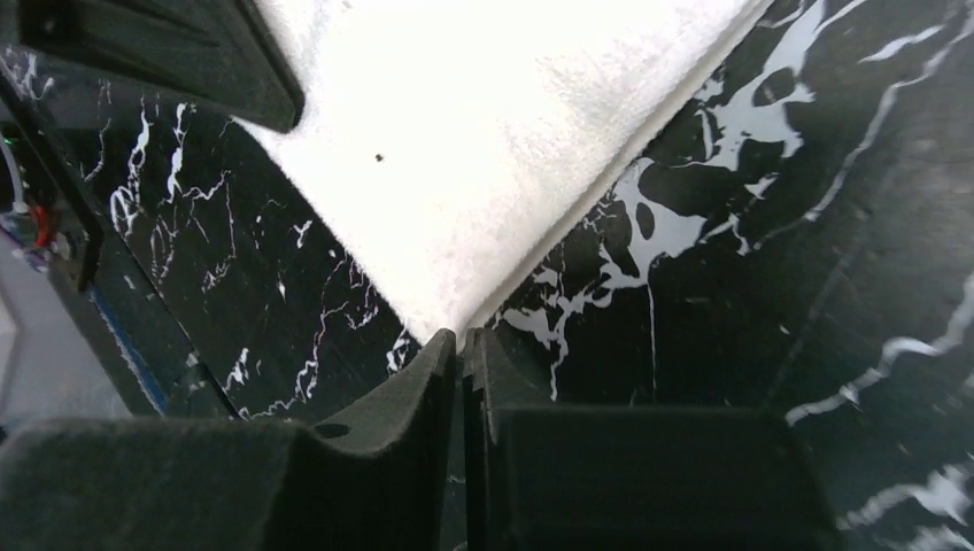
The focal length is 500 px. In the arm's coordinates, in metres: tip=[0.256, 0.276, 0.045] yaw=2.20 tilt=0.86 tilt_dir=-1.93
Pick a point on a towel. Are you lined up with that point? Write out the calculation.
Towel: pixel (488, 106)
Going straight down, the gripper lands at: (501, 319)
Error right in the picture ≈ 0.002 m
Error up in the picture ≈ 0.067 m
Picture right, in the arm's axes = (cos(yaw), sin(yaw)) = (cos(2.20), sin(2.20)) = (-0.589, 0.808)
Picture up, in the arm's axes = (-sin(yaw), cos(yaw)) = (-0.808, -0.589)
Move = error right × picture right + error up × picture up = 0.002 × (-0.589, 0.808) + 0.067 × (-0.808, -0.589) = (-0.055, -0.038) m
New position = tip + move = (0.256, 0.276) + (-0.055, -0.038) = (0.201, 0.238) m
Distance to move = √((-0.055)² + (-0.038)²) = 0.067 m
Lined up (within 0.02 m)? 0.067 ≥ 0.02, so no
